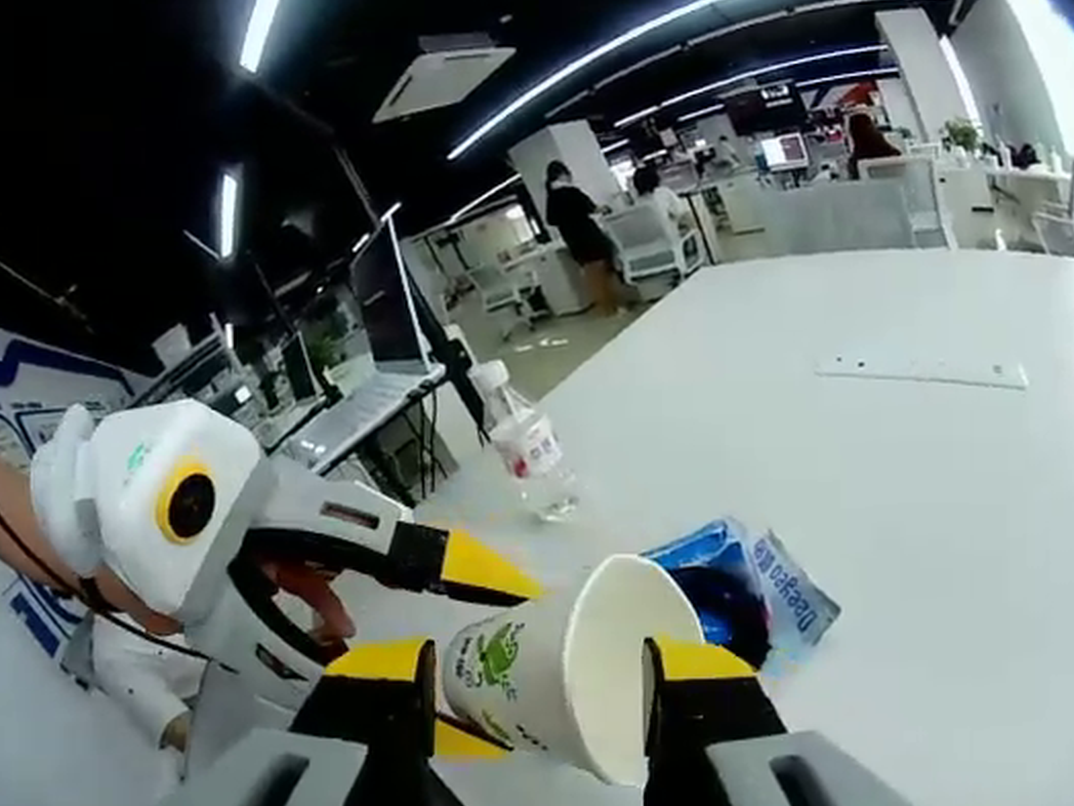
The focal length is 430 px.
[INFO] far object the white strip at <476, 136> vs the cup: The white strip
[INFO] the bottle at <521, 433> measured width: 6 cm
